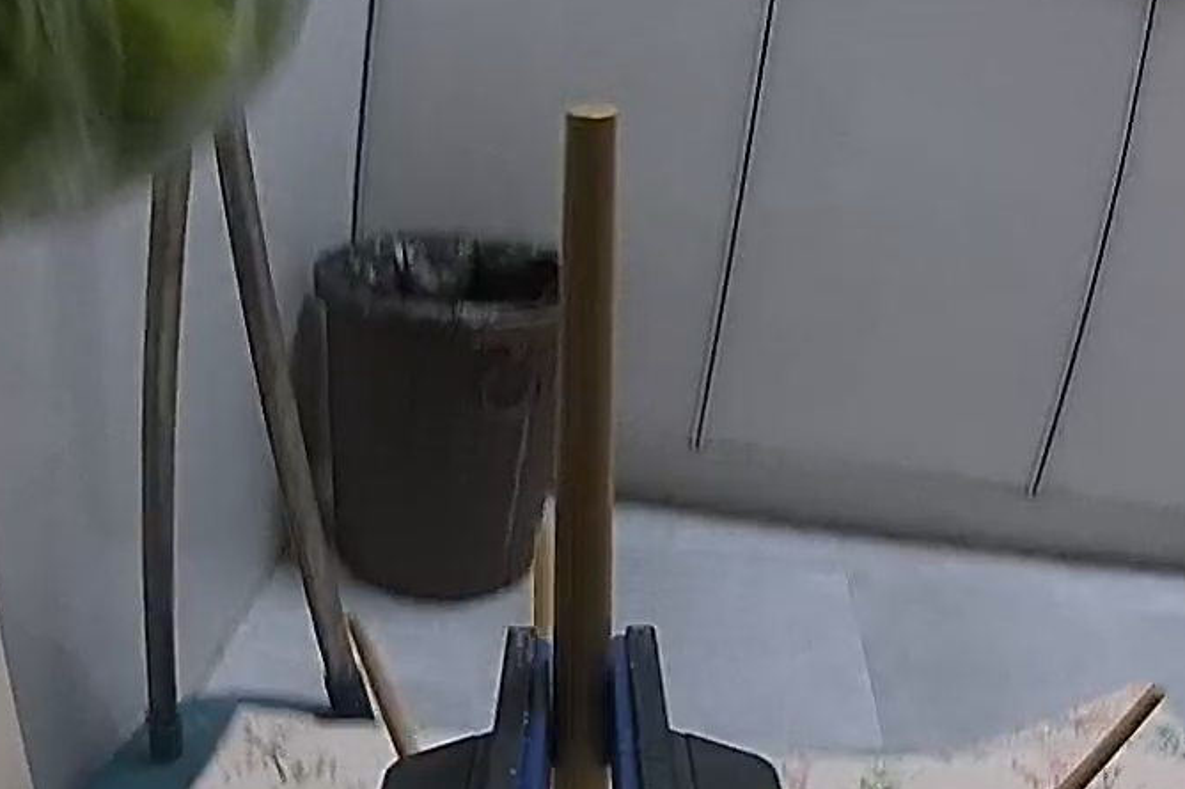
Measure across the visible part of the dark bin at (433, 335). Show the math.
True span: about 36.1 cm
Edge pixels: (424, 598), (433, 235)
Span in the image = sqrt((433 - 424)^2 + (598 - 235)^2) = 363 px
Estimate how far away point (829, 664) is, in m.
1.005
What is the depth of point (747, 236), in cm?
112.0
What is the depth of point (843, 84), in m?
1.050
